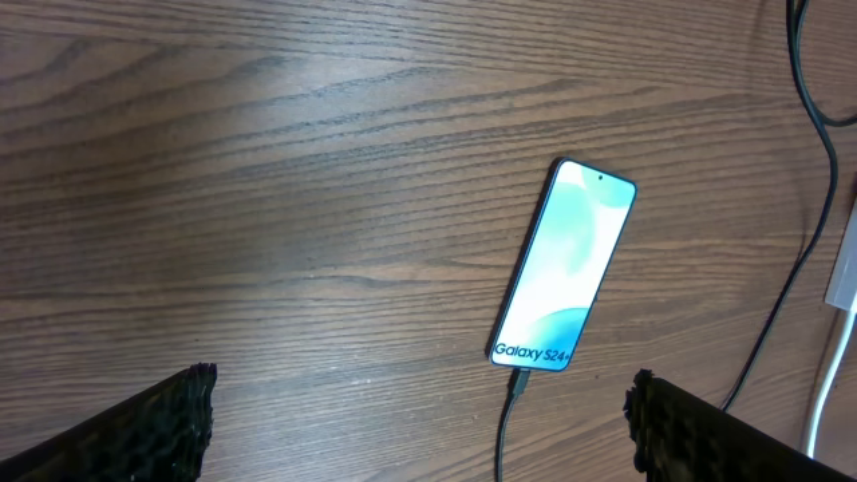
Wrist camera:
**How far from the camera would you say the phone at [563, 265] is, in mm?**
318 mm.

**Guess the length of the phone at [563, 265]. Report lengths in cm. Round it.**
15 cm.

